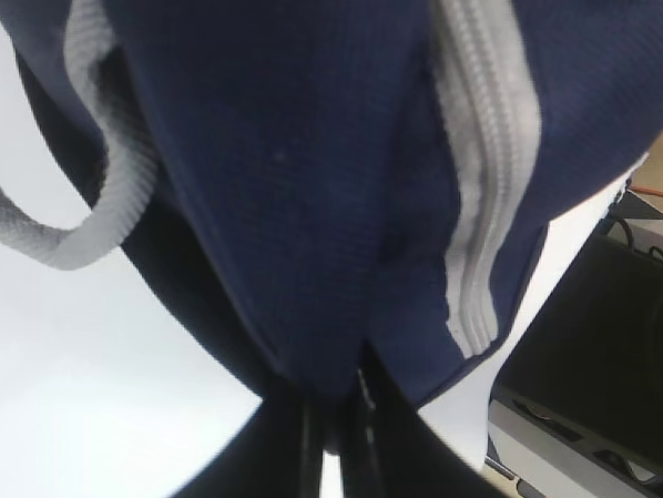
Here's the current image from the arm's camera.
Nearer to camera: point column 309, row 366, or point column 624, row 202?

It looks like point column 309, row 366 is nearer.

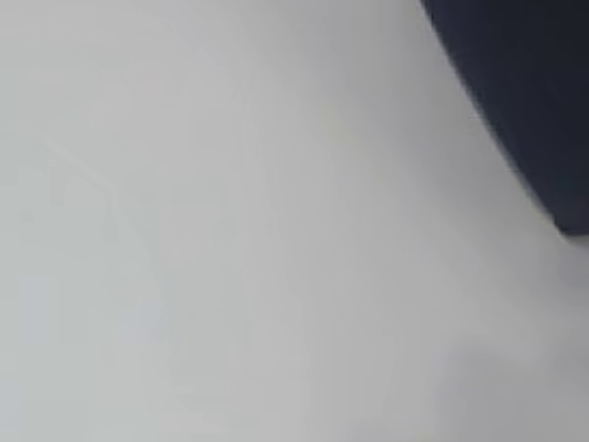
Nearer to camera: point column 52, row 318, or point column 197, row 76?

It looks like point column 52, row 318 is nearer.

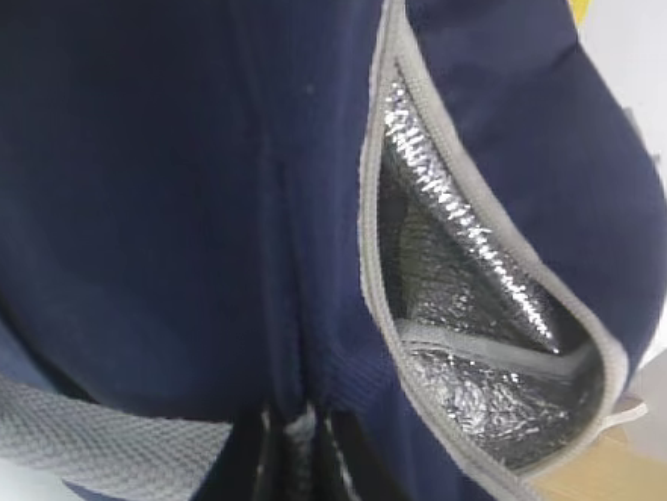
Nearer to camera: point column 619, row 489, or point column 611, row 46?

It looks like point column 611, row 46 is nearer.

